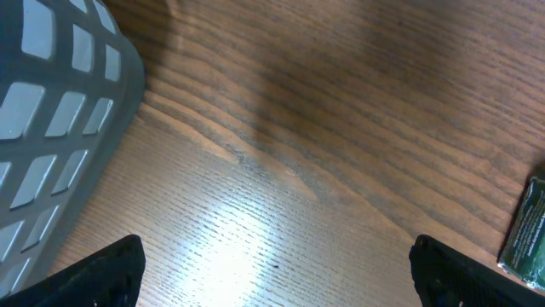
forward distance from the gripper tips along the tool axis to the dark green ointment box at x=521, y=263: 5.3 cm
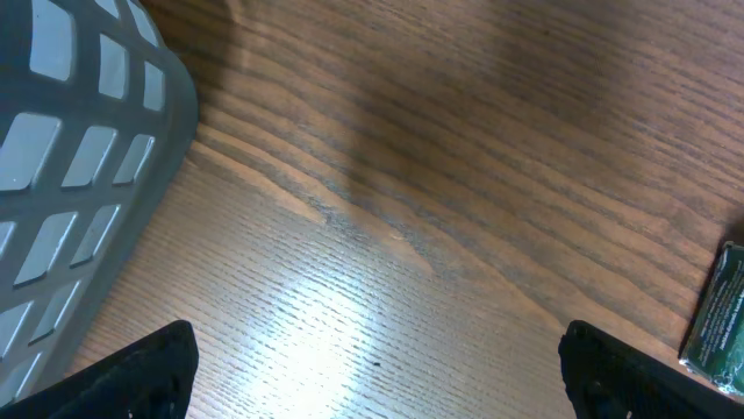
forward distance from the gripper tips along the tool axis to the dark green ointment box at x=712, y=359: 5.3 cm
